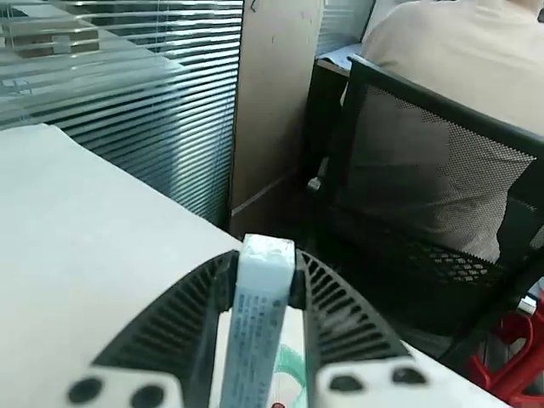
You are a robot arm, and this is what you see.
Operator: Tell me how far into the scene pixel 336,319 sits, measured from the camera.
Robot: 9.9 cm
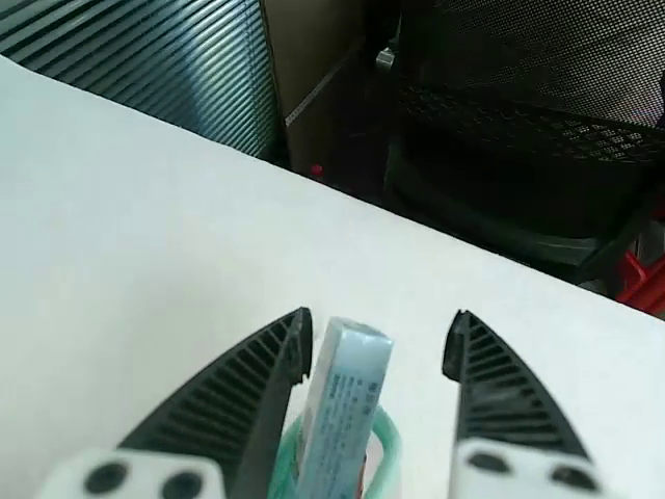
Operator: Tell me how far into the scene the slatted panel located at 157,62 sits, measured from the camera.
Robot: 83.7 cm
